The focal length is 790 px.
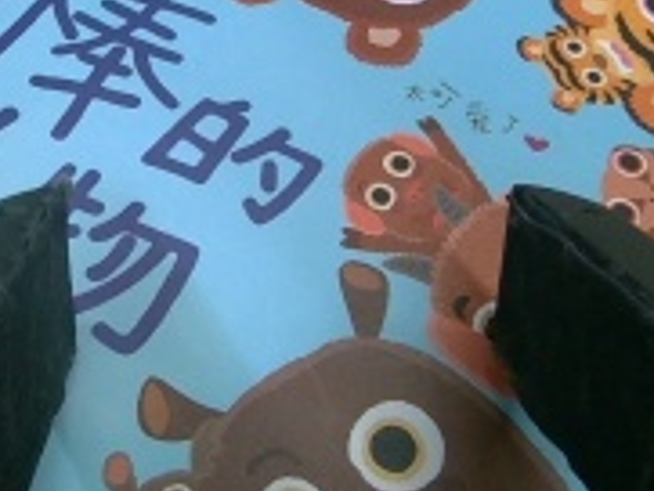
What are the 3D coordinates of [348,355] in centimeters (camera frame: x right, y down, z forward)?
(0.3, 1.5, 10.8)

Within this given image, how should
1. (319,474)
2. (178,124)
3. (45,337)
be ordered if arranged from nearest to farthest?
(45,337), (319,474), (178,124)

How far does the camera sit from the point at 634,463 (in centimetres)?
7.4

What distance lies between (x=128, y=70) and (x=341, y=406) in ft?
0.21

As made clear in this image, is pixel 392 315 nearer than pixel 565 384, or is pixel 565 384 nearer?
pixel 565 384

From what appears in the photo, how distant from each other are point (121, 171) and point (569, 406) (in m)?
0.07

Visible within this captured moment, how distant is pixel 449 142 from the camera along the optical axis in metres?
0.13

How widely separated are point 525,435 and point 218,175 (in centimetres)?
5.6

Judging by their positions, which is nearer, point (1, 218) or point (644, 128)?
point (1, 218)

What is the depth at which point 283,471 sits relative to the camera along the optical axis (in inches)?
3.95

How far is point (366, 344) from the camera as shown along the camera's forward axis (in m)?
0.11

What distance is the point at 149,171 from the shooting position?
0.12 metres

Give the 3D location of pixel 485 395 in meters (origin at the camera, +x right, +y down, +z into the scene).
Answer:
(0.020, 0.020, 0.108)

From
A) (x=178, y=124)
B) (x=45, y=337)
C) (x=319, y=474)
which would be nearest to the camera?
(x=45, y=337)

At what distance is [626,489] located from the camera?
0.246 feet

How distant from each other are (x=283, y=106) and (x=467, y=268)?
0.04m

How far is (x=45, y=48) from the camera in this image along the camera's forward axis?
12.7cm

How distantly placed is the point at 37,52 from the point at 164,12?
23 mm

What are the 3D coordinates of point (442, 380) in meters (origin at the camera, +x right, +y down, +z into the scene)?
(0.015, 0.018, 0.108)

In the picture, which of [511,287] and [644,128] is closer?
[511,287]

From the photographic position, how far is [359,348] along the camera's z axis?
109 millimetres

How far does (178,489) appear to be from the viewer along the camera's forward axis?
0.10 meters

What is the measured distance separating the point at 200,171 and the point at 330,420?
42mm
